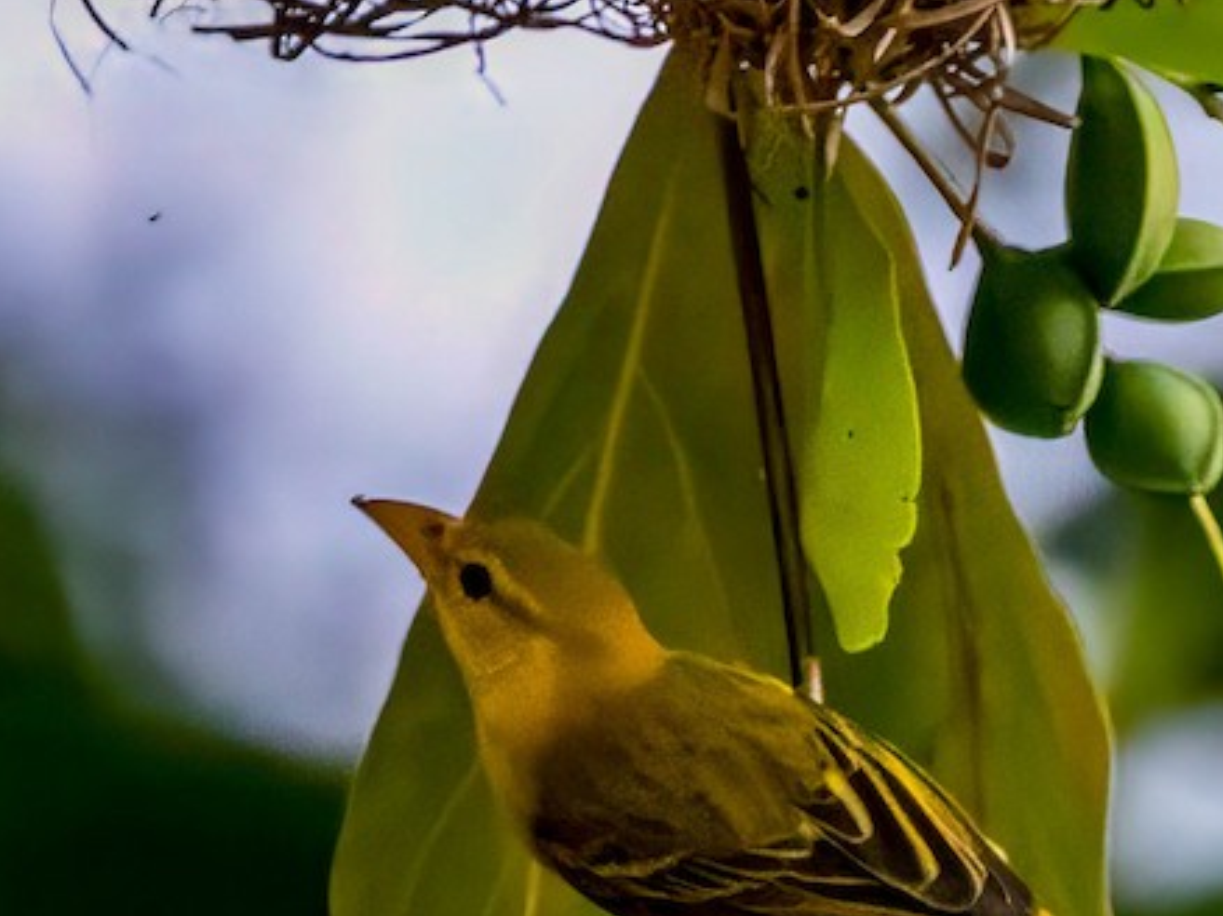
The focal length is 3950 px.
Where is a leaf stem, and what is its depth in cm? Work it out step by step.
Location: (766, 409)
Edges: (727, 113), (805, 696)
Size in the image = √((805 - 727)² + (696 - 113)²) = 588 px
True size ≈ 7.9 cm
Depth = focal length · true size / size in the image = 3950 · 7.9 / 588 = 53.1 cm
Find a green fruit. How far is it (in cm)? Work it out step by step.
Location: (1118, 180)
Edges: (1118, 62), (1121, 300)
Size in the image = √((1121 - 1118)² + (300 - 62)²) = 238 px
True size ≈ 3.1 cm
Depth = focal length · true size / size in the image = 3950 · 3.1 / 238 = 51.4 cm
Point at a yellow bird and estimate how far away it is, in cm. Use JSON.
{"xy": [772, 833], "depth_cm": 49.3}
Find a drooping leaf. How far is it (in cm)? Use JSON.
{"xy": [431, 883], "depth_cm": 54.3}
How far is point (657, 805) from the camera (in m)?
0.50
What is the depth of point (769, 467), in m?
0.53
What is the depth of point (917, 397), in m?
0.53
